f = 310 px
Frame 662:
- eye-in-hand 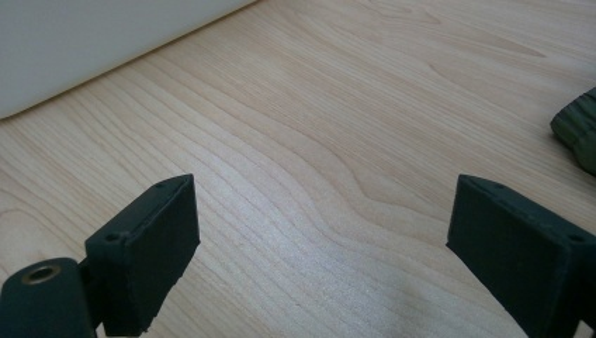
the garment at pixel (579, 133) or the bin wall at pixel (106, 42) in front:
garment
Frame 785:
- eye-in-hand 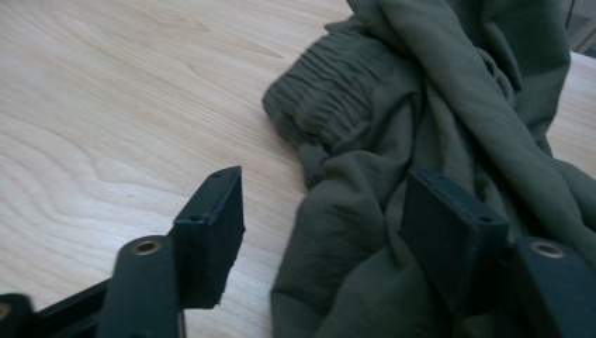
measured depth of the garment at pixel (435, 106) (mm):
119
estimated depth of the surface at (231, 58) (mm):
249
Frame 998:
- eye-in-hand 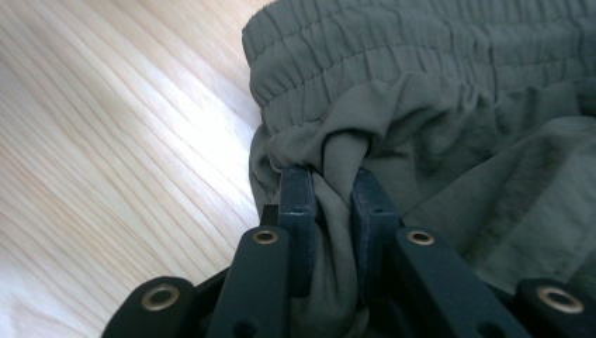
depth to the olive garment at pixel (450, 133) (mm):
120
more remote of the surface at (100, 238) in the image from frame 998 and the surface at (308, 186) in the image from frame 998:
surface at (100, 238) in the image from frame 998
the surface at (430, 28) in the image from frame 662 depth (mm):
226
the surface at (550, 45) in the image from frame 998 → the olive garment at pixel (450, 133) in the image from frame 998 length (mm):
73
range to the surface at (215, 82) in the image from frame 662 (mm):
207
